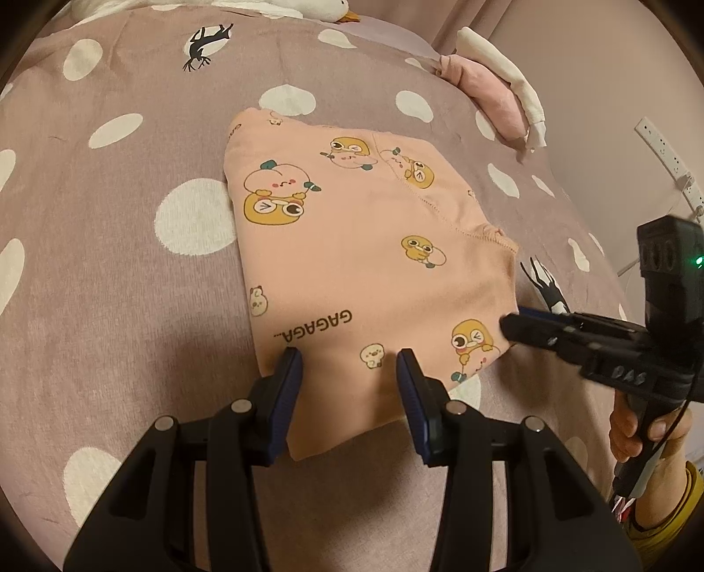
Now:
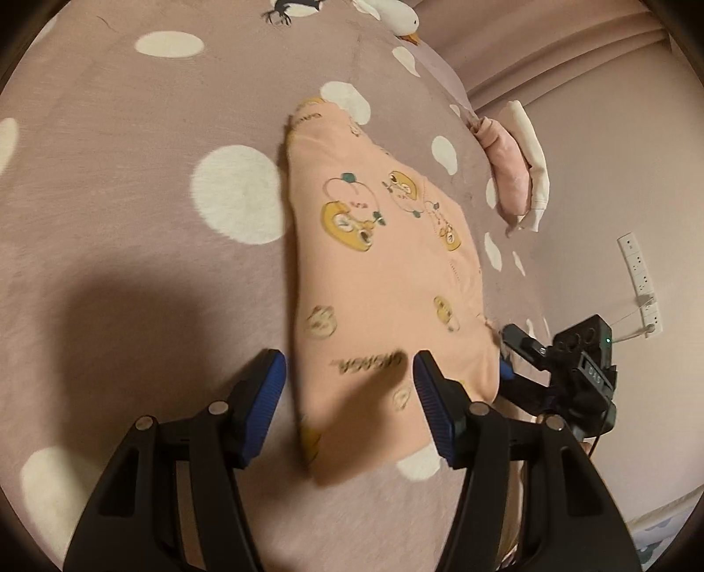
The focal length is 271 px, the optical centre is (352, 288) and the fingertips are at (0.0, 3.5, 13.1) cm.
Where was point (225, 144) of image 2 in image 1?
[176, 186]
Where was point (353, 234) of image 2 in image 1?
[277, 212]
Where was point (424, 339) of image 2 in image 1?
[391, 286]
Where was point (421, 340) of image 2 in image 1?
[387, 288]
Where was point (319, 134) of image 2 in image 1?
[239, 142]
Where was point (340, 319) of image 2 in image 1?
[271, 294]
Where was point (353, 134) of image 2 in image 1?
[273, 125]
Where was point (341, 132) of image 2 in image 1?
[259, 130]
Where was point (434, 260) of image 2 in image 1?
[397, 204]
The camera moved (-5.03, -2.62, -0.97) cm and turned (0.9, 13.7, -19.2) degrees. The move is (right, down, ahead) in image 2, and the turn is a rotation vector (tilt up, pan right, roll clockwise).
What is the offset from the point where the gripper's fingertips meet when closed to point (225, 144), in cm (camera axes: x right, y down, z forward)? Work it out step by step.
Match in image 1: (176, 186)
Lens distortion: too large to triangulate
Estimated depth ≈ 13.6 cm
Right of the camera ≈ -7.8 cm
Down from the camera ≈ -8.9 cm
From the fingertips = (right, down, depth) − fingertips = (-7.8, -8.9, 13.6) − (0.0, 3.5, 13.1) = (-7.8, -12.4, 0.5) cm
Between the fingers? no
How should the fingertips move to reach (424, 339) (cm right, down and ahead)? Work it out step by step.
Match in image 1: (391, 286)
Lens distortion: small
Corrected for the turn = (391, 286) rotated by (-0.9, -13.7, 19.2) degrees = (325, 292)
Disparity in x = 325 − 424 = -99 px
Pixels from centre = 325 − 352 = -27 px
Depth = (focal length × move right − pixels from centre × move ahead) / disparity = (271 × (-5.03) − (-27) × (-0.97)) / (-99) = (-1363.13 − 26.19) / (-99) = -1389.32 / (-99) = 14.0 cm
Right of the camera ≈ 3.9 cm
Down from the camera ≈ 2.7 cm
From the fingertips = (right, down, depth) − fingertips = (3.9, 2.7, 14.0) − (0.0, 3.5, 13.1) = (3.9, -0.8, 0.9) cm
Between the fingers? maybe
